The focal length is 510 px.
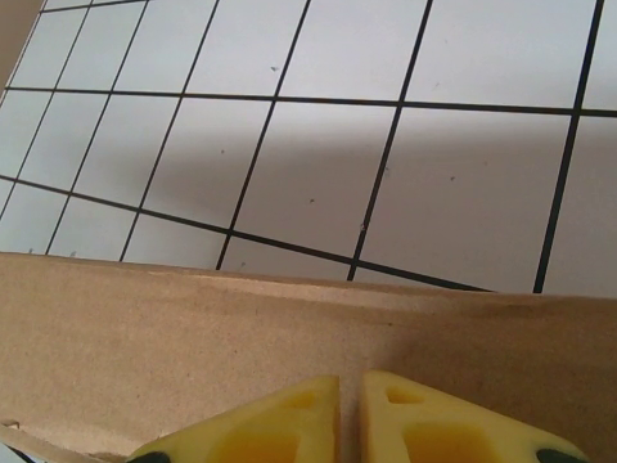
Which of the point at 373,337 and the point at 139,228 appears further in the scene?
the point at 139,228

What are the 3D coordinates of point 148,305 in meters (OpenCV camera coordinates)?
(-0.043, 0.020, 0.141)

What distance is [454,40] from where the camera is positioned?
29.5 cm

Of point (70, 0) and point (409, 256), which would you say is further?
point (70, 0)

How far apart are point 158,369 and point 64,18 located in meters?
0.563

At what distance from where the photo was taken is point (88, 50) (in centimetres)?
52.0

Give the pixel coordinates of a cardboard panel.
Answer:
[314,324]

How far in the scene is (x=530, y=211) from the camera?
0.806ft

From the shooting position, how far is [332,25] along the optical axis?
13.84 inches

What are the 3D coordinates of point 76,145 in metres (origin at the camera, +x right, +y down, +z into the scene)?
(-0.215, -0.080, 0.481)

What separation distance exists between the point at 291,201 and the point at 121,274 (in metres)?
0.185

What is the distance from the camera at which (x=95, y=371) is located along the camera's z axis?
14.3 centimetres

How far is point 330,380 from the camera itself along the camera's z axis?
0.087m

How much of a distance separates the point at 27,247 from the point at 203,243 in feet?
0.712

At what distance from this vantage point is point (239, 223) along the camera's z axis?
34.6 cm

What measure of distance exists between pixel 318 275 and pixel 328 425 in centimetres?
23.0

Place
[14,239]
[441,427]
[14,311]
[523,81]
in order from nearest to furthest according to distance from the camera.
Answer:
[441,427] < [14,311] < [523,81] < [14,239]

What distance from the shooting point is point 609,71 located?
0.242m
